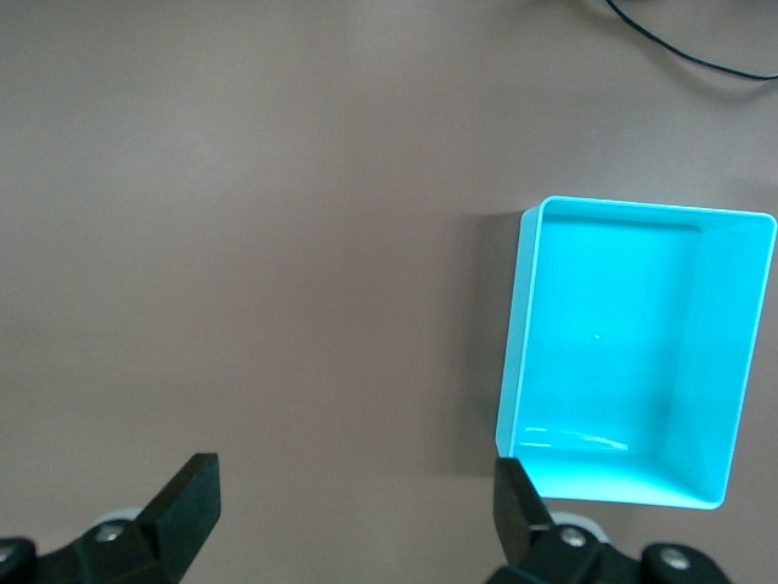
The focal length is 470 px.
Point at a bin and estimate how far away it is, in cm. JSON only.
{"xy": [516, 353], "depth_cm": 53.1}
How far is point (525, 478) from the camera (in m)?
0.132
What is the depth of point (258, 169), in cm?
55.6
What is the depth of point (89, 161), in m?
0.555
